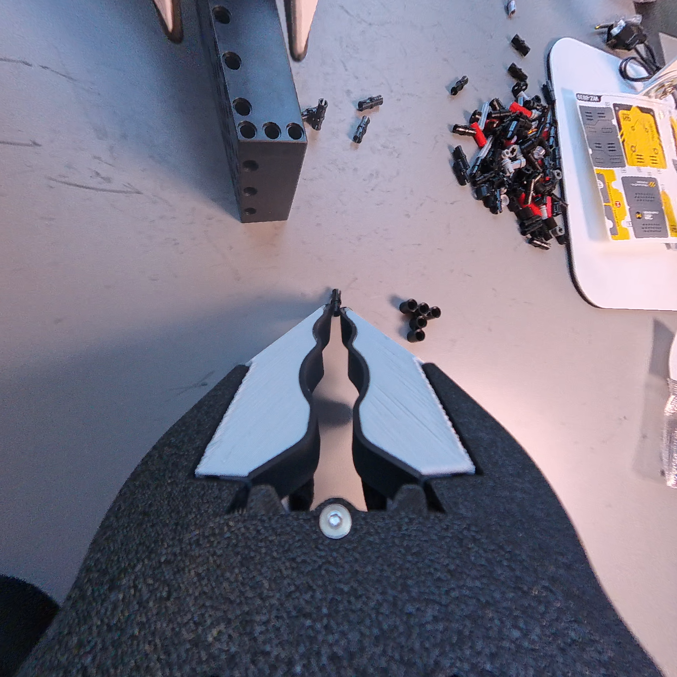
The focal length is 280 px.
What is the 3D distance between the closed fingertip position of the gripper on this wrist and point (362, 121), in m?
0.116

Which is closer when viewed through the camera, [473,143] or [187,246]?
[187,246]

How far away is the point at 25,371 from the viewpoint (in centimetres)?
11.5

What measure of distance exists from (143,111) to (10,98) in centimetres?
5.0

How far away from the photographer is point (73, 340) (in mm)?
120

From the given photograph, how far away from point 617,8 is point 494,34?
17.4cm

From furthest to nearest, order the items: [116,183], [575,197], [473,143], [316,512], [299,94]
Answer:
[575,197]
[473,143]
[299,94]
[116,183]
[316,512]

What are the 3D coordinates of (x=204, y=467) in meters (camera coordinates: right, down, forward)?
(-0.030, 0.029, 0.065)

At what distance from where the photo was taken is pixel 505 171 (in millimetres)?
196

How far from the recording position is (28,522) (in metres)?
0.110

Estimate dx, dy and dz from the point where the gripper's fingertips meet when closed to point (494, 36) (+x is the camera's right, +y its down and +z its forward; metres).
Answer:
(0.118, -0.214, 0.062)

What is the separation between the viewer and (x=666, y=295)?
0.240m

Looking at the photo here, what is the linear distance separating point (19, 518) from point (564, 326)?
1.030 ft

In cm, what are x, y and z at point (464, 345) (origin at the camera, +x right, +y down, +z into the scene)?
(8.0, 0.4, 18.0)

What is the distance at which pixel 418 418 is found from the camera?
3.02 inches

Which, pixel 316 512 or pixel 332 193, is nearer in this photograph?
pixel 316 512

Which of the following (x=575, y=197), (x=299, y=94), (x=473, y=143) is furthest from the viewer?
(x=575, y=197)

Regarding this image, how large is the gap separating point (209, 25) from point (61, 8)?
9.3cm

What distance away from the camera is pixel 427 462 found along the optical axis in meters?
0.066

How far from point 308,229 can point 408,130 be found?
0.099 metres

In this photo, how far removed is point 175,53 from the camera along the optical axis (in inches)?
5.68

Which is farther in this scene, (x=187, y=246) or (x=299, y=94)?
(x=299, y=94)

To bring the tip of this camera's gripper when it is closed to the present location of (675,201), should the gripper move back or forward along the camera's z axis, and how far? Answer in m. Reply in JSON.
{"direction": "forward", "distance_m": 0.089}

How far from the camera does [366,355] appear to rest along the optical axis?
0.101 m

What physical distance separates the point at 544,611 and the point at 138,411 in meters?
0.145

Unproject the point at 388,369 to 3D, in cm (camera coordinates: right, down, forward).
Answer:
(1.7, 1.0, 9.4)

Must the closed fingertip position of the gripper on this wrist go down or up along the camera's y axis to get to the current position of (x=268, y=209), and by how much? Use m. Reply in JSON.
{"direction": "up", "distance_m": 0.049}
